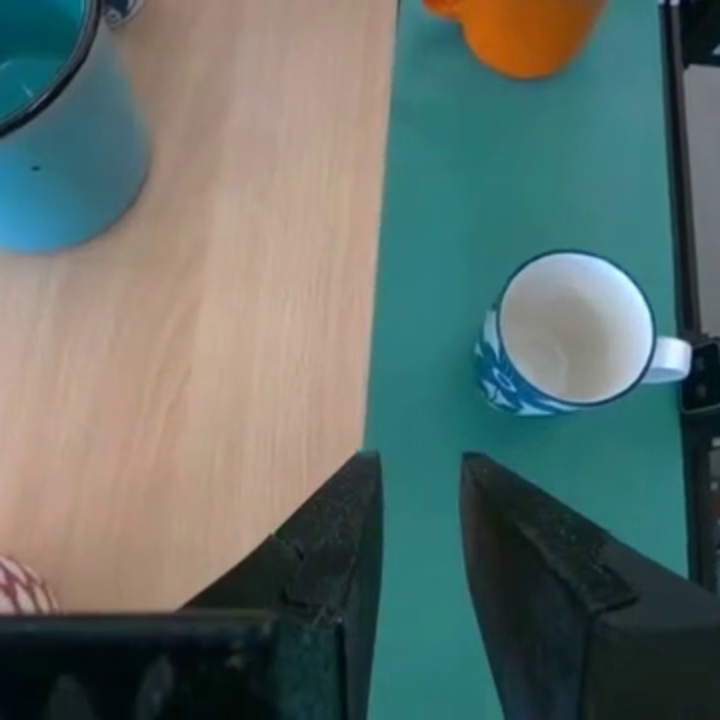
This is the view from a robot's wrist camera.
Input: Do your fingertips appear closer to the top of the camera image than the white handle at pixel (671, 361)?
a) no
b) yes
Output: a)
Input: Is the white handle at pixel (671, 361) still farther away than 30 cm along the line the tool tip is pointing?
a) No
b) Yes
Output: a)
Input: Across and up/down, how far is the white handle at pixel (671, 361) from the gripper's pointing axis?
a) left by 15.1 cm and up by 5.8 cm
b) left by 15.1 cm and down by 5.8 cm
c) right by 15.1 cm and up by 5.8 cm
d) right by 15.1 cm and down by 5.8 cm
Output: d)
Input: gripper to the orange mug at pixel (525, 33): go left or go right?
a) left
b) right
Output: b)
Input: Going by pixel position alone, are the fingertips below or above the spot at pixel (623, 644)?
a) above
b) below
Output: a)
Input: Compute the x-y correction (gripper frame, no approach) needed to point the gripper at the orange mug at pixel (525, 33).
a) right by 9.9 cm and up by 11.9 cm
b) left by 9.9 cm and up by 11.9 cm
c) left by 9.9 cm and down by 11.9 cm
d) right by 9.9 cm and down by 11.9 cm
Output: a)
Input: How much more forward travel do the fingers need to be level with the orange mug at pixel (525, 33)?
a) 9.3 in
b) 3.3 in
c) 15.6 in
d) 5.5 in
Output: c)
